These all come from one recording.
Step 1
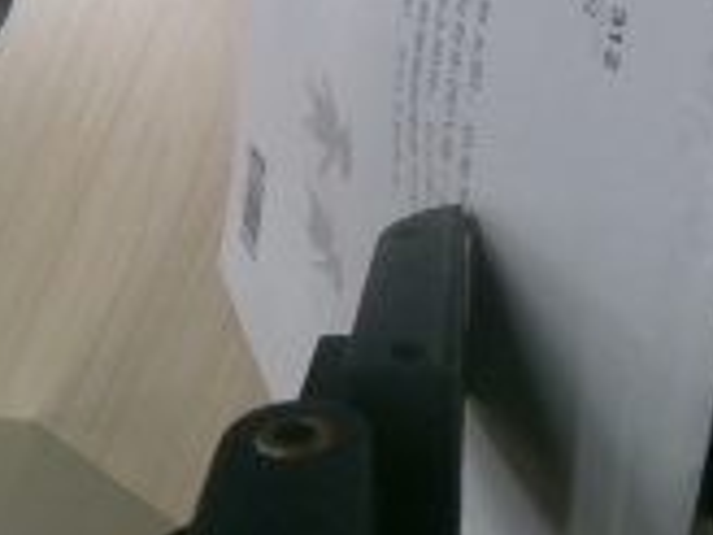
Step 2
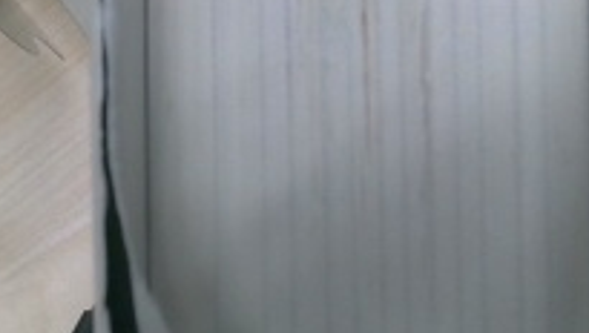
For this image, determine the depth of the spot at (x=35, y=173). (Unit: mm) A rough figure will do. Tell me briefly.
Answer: About 266 mm.
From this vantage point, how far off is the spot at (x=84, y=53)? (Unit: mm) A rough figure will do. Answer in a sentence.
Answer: It's roughly 274 mm from the lens.
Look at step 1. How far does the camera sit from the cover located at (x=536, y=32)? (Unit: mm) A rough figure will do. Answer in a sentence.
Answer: The camera is 91 mm from the cover located at (x=536, y=32).
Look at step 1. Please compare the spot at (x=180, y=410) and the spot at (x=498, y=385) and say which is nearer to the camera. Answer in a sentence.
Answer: The spot at (x=498, y=385) is closer to the camera.
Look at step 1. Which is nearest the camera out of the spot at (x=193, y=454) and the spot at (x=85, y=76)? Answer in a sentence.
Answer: The spot at (x=193, y=454) is closest.
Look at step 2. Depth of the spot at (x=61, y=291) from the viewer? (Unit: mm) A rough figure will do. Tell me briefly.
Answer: 261 mm, roughly.
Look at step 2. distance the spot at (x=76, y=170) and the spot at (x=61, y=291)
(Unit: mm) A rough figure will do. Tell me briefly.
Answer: Around 53 mm, point to point.
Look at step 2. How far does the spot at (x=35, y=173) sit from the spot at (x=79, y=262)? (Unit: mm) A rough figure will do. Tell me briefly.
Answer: Straight line: 44 mm.
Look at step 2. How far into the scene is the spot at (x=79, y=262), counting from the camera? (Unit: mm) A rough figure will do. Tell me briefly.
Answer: Close to 263 mm.
